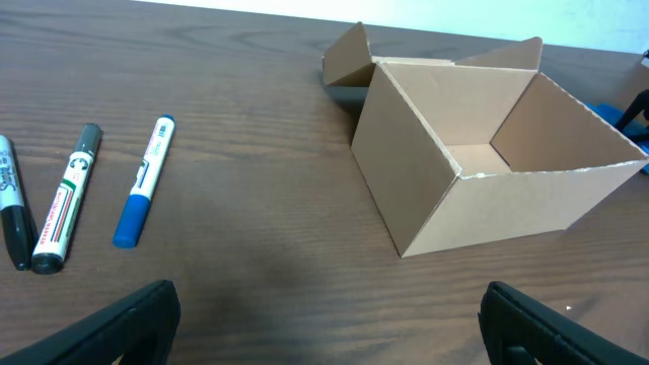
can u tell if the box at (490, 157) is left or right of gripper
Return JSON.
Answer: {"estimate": "right"}
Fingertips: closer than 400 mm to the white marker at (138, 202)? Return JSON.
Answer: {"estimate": true}
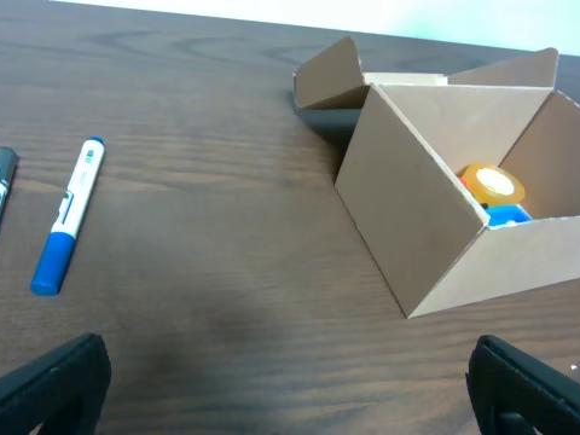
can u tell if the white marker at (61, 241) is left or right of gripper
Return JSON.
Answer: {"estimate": "left"}
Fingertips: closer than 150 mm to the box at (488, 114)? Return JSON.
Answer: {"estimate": false}
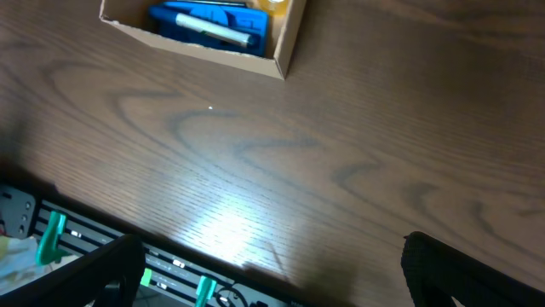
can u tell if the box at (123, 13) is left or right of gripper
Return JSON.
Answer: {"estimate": "left"}
